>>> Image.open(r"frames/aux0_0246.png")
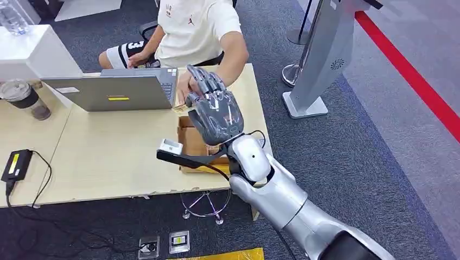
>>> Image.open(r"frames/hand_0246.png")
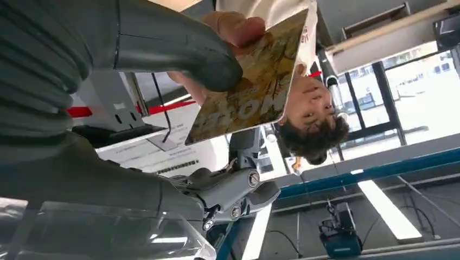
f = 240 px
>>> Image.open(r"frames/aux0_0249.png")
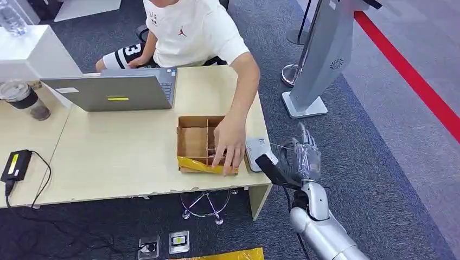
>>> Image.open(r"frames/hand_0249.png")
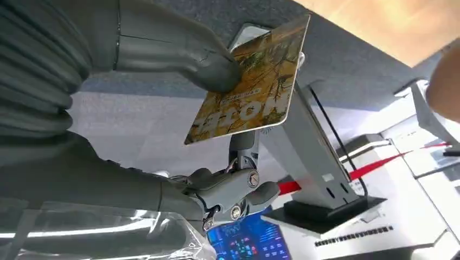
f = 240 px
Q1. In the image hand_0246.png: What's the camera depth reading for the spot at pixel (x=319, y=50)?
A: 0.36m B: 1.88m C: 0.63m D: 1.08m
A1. B

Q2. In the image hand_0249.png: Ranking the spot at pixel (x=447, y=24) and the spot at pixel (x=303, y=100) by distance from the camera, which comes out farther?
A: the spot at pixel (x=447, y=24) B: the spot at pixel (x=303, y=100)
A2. B

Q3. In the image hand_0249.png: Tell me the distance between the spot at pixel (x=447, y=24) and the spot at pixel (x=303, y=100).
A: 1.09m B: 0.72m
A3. A

